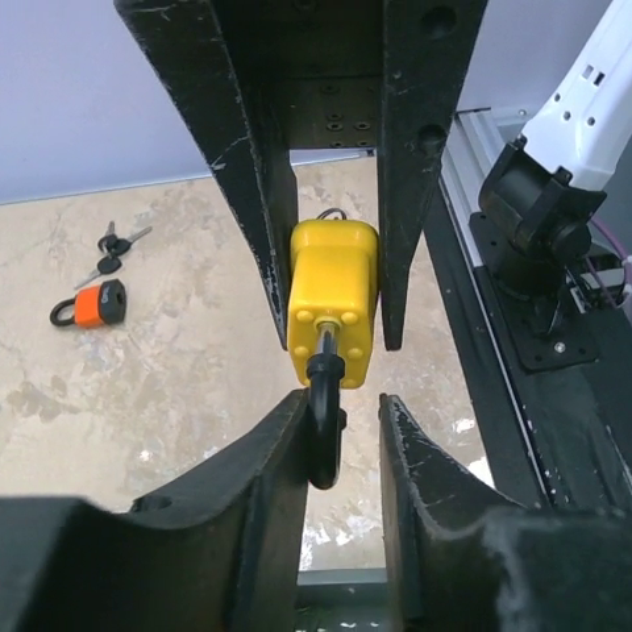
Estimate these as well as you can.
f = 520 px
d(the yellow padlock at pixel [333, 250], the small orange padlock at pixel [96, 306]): 43 centimeters
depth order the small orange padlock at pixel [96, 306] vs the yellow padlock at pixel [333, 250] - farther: the small orange padlock
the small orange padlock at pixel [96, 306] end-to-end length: 8 centimeters
